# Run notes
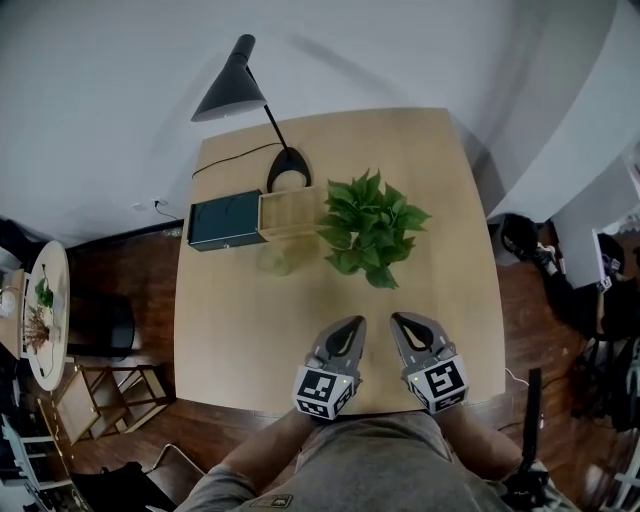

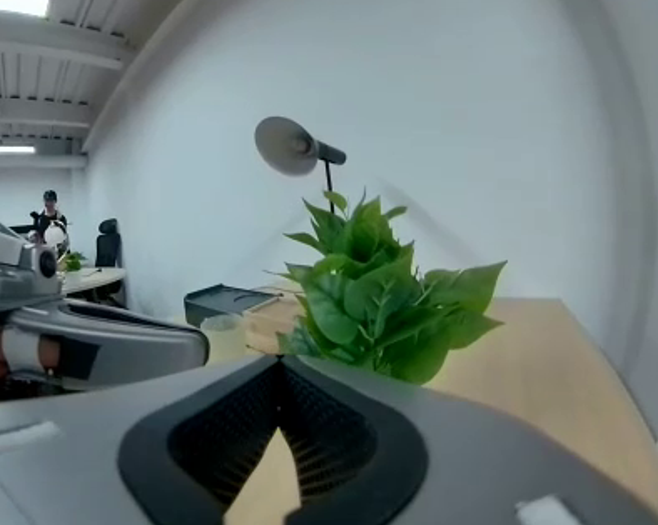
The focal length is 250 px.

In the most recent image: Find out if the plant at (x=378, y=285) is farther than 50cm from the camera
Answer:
no
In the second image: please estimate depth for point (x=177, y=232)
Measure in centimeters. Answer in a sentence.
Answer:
Its depth is about 144.4cm.
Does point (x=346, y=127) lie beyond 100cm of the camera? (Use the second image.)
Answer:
no
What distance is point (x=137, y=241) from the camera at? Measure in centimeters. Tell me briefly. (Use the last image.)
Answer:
183.0cm or so.
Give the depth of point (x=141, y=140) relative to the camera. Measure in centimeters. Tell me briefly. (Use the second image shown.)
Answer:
Estimated at 155.1cm.
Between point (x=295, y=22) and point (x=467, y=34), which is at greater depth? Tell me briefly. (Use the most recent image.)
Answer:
Probably point (x=295, y=22).
